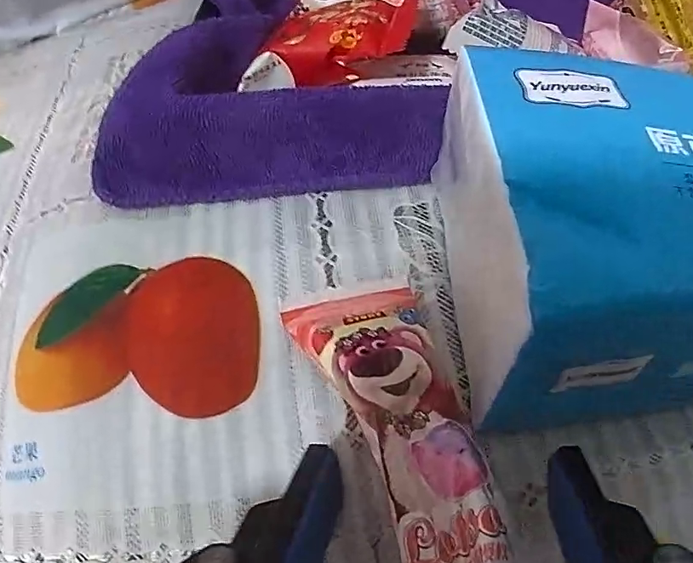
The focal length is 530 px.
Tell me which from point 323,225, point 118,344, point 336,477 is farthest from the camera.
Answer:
point 323,225

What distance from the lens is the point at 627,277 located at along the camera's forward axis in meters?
0.09

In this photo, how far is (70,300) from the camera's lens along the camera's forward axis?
0.15 metres

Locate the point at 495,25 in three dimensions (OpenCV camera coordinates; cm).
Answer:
(5.2, -9.9, 17.7)

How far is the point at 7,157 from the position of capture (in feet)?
0.65

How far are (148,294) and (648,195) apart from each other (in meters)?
0.14

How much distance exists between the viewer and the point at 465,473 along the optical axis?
10.1 cm

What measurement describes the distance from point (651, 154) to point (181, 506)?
0.463ft

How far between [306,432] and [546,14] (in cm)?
24.5

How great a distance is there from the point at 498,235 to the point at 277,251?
0.08 m

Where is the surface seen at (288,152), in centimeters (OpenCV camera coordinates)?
(-1.9, -4.0, 16.1)

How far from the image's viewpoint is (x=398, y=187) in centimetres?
17.2

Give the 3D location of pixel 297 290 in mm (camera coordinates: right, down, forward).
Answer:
(-14, 3, 154)

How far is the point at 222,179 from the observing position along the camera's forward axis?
6.55 inches

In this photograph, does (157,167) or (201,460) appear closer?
(201,460)

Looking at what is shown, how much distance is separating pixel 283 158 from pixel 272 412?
7.8 centimetres

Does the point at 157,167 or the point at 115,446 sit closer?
the point at 115,446

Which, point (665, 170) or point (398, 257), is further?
point (398, 257)

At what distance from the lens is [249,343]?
0.476 ft

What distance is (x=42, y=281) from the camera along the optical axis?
0.16 metres

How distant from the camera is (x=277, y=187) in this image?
0.17 m

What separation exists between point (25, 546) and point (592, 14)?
266mm

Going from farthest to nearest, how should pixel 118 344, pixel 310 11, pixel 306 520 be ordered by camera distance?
1. pixel 310 11
2. pixel 118 344
3. pixel 306 520
